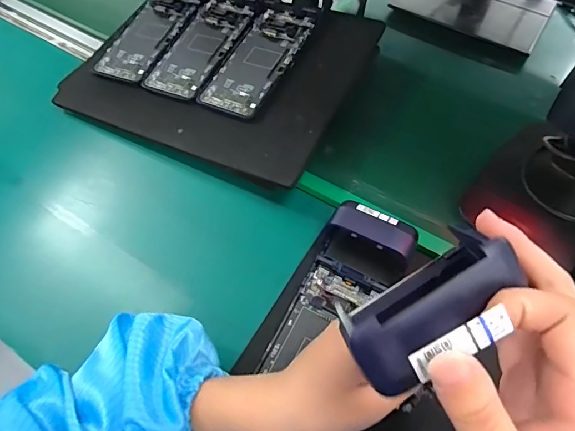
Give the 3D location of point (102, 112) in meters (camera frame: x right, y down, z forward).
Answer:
(-0.217, -0.126, 0.512)

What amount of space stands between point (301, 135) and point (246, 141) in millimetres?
58

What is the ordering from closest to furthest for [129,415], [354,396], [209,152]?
[354,396] → [129,415] → [209,152]

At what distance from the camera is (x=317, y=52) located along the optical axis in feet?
1.517

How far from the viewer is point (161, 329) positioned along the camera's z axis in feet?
1.128

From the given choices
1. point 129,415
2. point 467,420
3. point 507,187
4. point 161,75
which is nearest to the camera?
point 467,420

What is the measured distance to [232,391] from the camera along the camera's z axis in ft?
0.965

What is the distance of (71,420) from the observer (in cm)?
28.9

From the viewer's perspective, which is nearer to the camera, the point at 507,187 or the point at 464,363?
the point at 464,363

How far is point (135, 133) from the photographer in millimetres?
486

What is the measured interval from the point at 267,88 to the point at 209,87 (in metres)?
0.069

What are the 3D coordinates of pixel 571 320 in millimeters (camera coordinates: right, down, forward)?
(100, 37, 141)

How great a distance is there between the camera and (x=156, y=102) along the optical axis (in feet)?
1.600

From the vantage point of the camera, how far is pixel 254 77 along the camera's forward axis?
463 millimetres

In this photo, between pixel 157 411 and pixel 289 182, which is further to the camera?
pixel 289 182

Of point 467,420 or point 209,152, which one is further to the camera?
point 209,152

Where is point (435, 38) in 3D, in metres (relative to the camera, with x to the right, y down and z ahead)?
(0.220, -0.264, 0.580)

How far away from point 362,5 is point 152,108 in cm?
28.9

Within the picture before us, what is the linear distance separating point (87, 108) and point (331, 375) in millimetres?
443

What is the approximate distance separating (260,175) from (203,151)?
0.073 metres

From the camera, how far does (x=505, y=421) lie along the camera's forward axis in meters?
0.133

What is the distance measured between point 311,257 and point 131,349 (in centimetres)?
17.0

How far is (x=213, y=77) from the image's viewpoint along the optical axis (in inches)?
18.93
